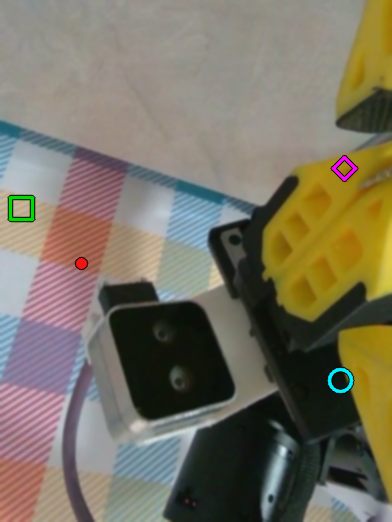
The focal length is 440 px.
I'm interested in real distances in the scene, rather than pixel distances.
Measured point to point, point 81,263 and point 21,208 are 0.121 m apart.
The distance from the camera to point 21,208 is 0.653 m.
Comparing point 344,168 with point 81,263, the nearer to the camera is point 344,168.
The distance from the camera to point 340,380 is 0.166 m.
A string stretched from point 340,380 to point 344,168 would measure 0.081 m.
